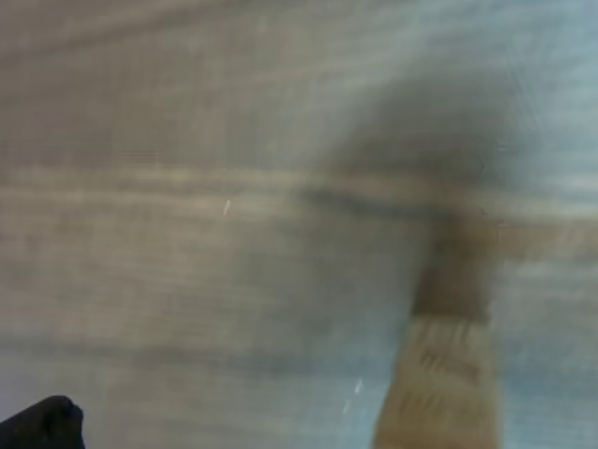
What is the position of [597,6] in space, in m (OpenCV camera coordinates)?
(0.100, -0.074, 0.180)

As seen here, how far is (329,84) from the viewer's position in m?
0.21

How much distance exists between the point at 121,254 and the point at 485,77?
16.0 centimetres

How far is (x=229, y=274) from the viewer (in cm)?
23.5

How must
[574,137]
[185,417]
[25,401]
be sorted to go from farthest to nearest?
1. [25,401]
2. [185,417]
3. [574,137]

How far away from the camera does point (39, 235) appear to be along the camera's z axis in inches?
10.18

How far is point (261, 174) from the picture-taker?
0.737 ft

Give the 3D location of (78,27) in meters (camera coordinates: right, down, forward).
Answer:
(-0.085, -0.077, 0.239)

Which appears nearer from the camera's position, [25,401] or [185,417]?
[185,417]

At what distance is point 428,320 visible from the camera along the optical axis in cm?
21.3

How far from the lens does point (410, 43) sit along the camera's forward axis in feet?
0.66

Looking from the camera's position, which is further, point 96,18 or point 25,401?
point 25,401

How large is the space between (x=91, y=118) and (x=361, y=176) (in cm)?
11.2

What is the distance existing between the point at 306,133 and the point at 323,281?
0.06 m

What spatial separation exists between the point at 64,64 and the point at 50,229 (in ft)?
0.22

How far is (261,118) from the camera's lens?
221mm

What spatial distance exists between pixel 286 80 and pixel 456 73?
0.206 ft

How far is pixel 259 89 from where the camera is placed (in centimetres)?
22.0

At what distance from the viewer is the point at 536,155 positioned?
0.631 ft

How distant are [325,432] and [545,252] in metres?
0.11

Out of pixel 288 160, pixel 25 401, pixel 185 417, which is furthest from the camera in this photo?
pixel 25 401

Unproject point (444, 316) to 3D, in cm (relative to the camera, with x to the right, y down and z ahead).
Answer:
(5.5, 3.5, 21.1)
